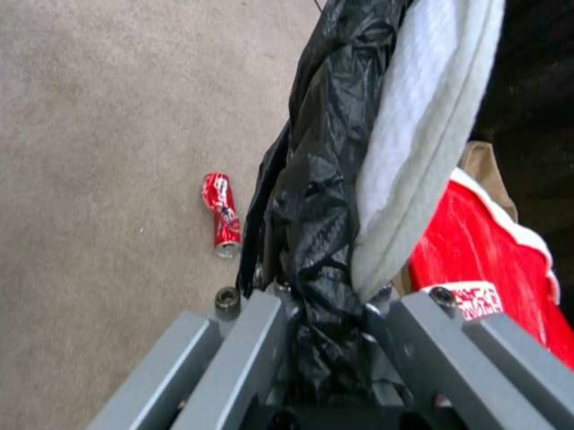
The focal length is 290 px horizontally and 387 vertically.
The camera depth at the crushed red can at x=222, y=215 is 60 centimeters.
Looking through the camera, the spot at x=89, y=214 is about 51 centimeters away.
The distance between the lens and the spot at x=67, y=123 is 54 centimeters.
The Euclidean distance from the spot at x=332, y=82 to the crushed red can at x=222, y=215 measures 52 centimeters.
